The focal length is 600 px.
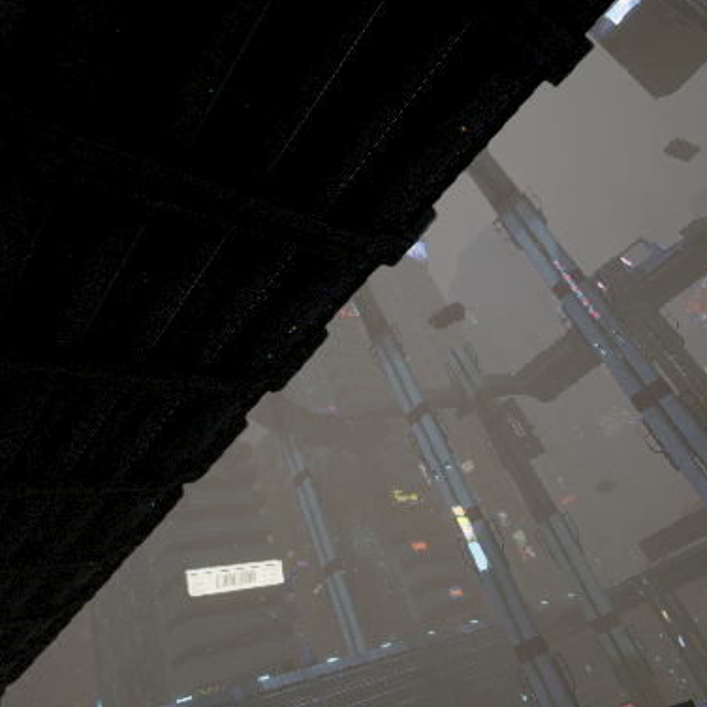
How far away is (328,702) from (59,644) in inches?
1705

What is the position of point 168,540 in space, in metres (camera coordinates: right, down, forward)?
(-16.80, 16.92, 54.24)

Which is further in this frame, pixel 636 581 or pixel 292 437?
pixel 292 437

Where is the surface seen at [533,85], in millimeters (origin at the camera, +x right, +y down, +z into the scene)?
(938, -1404, 3161)

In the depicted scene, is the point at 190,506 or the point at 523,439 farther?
the point at 190,506

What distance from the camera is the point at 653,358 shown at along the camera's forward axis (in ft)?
150

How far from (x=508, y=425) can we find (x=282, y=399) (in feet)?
74.1

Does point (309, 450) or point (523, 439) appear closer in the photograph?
point (523, 439)

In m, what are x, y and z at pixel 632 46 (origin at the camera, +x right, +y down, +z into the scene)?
(20.05, -22.13, 43.51)

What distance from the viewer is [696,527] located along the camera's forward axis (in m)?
54.0

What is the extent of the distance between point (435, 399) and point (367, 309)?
14334 millimetres

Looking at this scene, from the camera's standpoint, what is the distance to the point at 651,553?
5645 cm

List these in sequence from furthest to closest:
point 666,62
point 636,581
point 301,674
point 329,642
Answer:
point 329,642 → point 636,581 → point 666,62 → point 301,674

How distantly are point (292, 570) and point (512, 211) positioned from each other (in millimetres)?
32045

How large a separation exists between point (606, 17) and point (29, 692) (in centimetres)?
8102

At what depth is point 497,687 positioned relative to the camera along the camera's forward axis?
51515mm

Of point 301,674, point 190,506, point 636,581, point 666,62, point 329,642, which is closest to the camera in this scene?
point 301,674

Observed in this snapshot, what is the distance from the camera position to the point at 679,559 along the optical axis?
49406 mm

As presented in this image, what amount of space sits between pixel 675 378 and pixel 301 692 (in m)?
34.5

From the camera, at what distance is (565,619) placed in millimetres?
55683

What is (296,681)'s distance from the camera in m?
41.2

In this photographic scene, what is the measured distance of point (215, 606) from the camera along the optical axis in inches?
2117

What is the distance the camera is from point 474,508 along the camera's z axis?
4325cm
